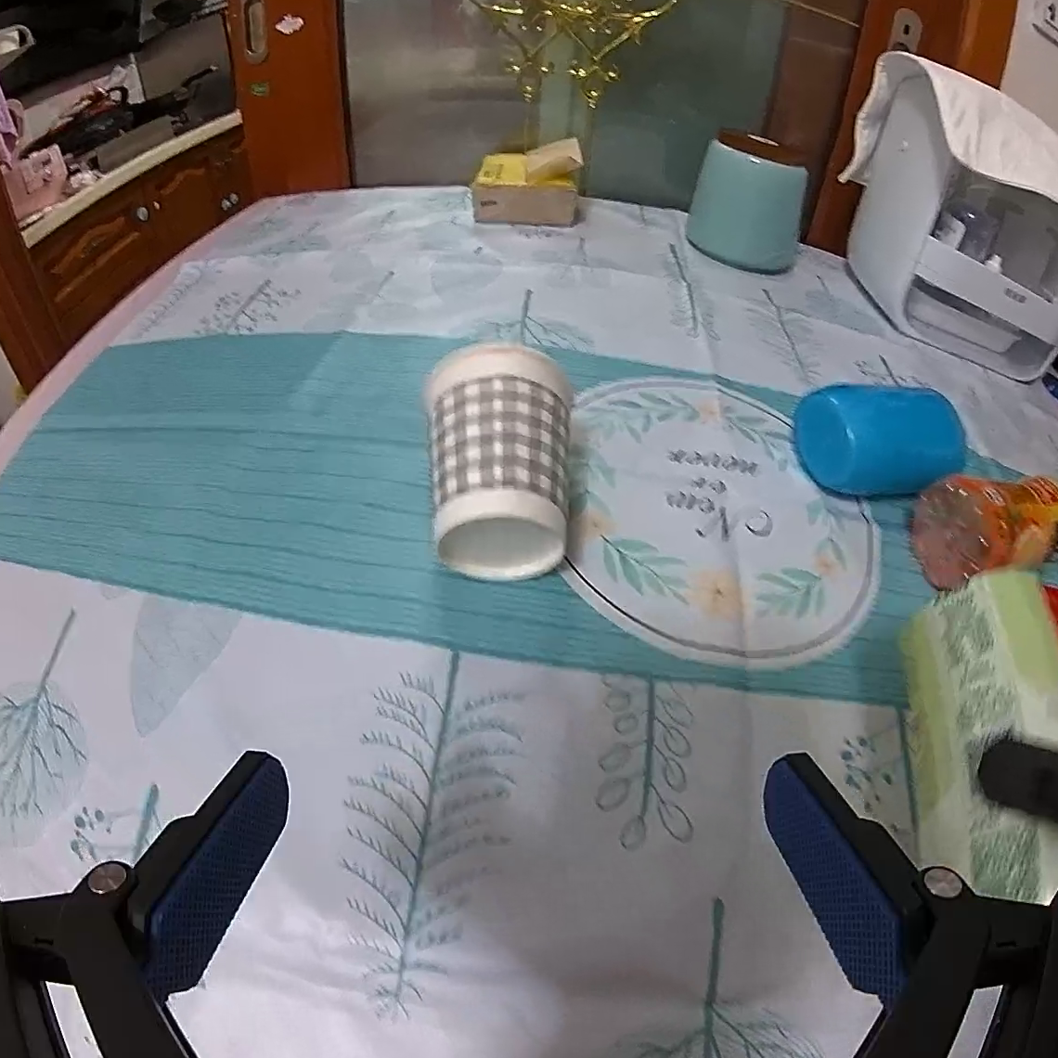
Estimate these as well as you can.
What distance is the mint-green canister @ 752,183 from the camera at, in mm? 385 mm.
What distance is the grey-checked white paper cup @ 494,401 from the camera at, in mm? 223 mm.
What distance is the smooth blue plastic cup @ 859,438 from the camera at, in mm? 257 mm.
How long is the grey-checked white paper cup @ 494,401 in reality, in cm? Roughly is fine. 10 cm.
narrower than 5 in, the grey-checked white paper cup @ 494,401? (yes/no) Yes.
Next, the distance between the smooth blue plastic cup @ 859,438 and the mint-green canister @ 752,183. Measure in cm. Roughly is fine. 32 cm.
